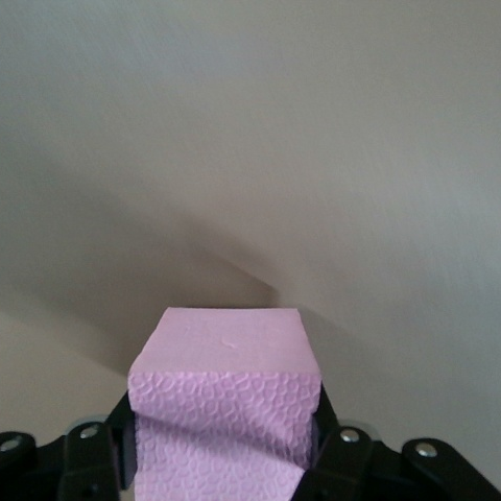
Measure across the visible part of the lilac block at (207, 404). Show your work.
Physical size: about 5.4 cm
Edge pixels: (132, 404), (316, 404)
Size in pixels = 316 - 132 = 184 px
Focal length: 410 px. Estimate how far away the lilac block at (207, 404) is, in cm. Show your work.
Distance = focal length * physical size / size in pixels = 410 * 5.4 / 184 = 12.0 cm
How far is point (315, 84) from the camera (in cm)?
16.7
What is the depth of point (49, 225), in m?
0.183
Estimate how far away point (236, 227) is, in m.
0.184
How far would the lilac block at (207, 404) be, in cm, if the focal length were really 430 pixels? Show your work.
Distance = focal length * physical size / size in pixels = 430 * 5.4 / 184 = 12.6 cm
